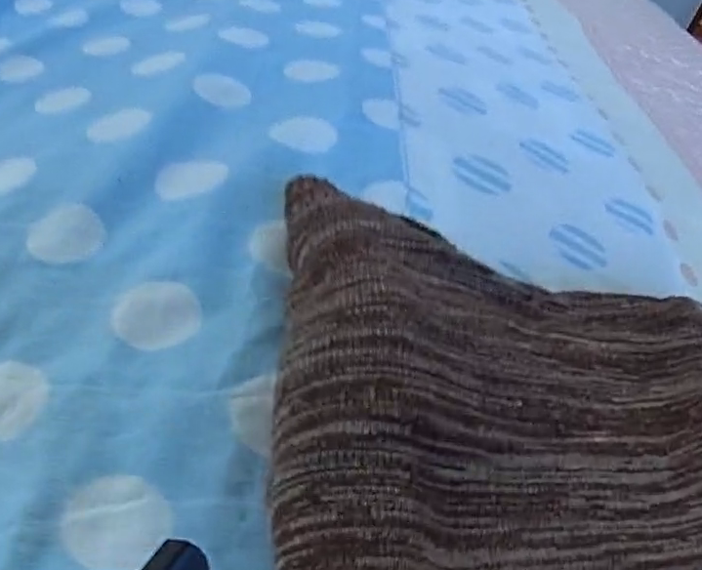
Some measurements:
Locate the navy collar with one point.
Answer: I don't see any navy collar in this image.
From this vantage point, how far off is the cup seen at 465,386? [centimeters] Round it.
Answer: No cup in view, so I can't say.
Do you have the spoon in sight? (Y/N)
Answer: N
